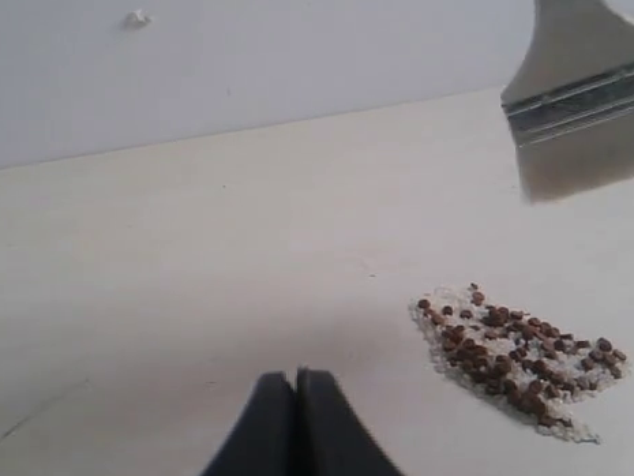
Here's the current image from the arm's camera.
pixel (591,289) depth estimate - 48 cm
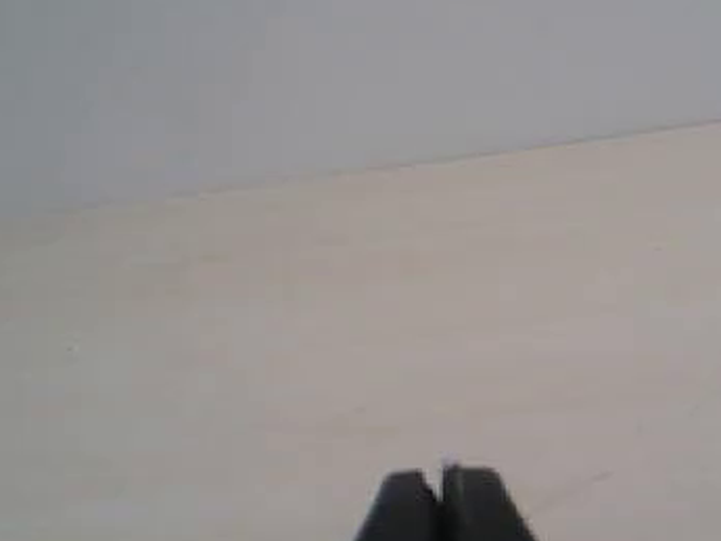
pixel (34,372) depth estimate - 56 cm
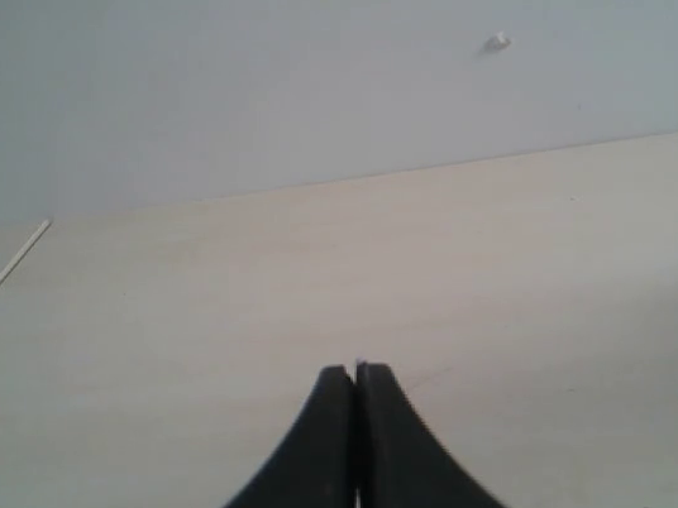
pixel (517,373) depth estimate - 40 cm
